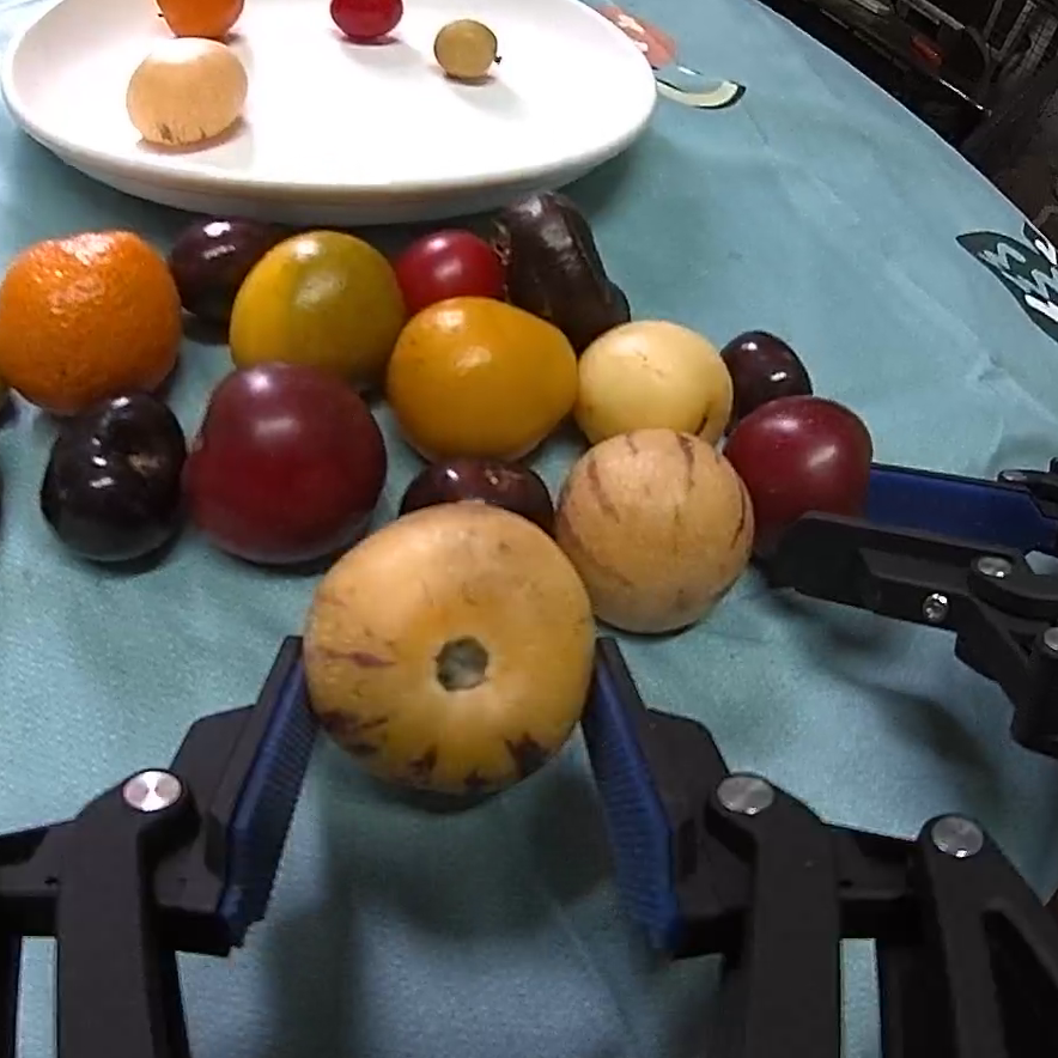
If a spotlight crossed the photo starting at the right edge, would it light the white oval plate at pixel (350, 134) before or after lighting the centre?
After
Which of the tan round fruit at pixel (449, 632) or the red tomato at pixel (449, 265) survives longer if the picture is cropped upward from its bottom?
The red tomato
